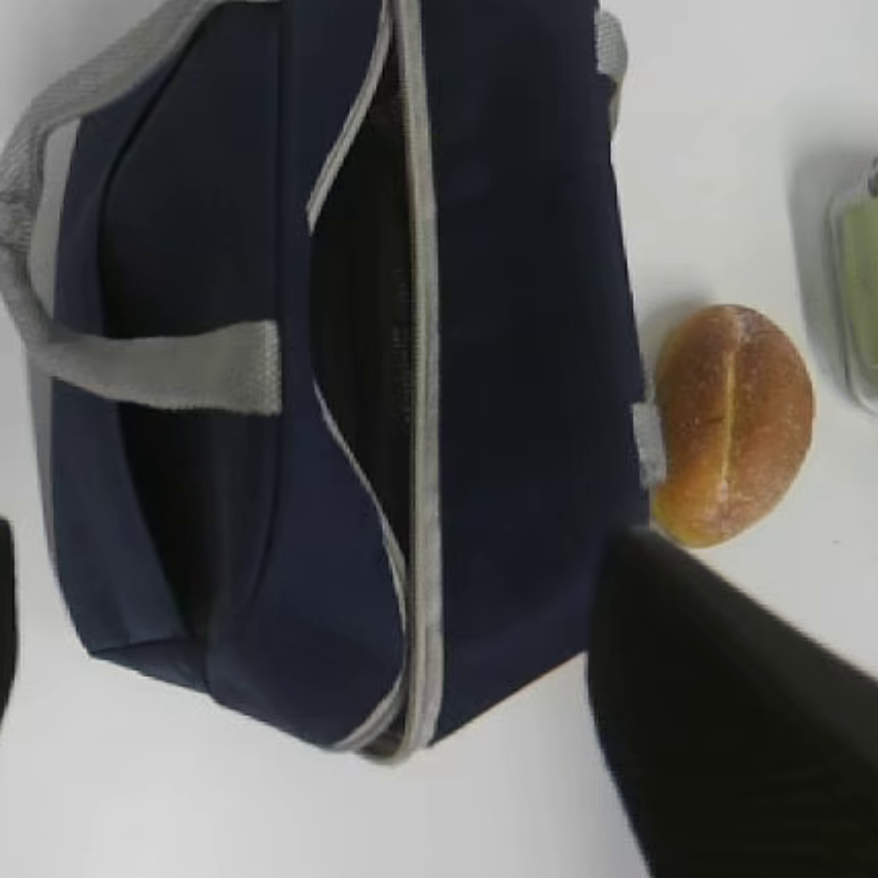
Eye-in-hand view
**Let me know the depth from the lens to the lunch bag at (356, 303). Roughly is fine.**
around 27 centimeters

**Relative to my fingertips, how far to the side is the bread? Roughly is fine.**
right 18 centimeters

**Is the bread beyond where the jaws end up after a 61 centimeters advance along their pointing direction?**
no

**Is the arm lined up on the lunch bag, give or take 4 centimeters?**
yes

